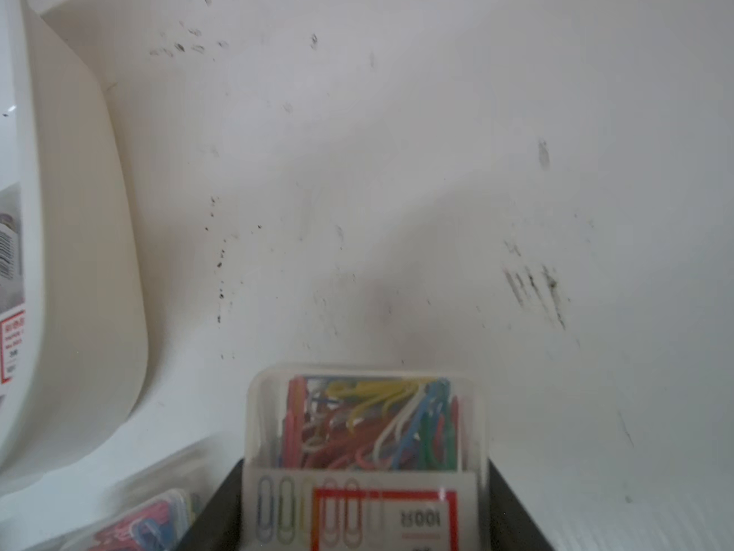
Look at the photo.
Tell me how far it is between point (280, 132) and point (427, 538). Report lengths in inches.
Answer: 7.6 inches
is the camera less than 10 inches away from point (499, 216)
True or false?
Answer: True
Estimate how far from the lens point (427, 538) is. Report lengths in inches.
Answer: 2.6 inches
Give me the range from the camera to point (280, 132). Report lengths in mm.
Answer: 209 millimeters
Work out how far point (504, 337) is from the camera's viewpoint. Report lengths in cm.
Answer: 16.0 centimeters
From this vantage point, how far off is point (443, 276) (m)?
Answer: 0.171 meters
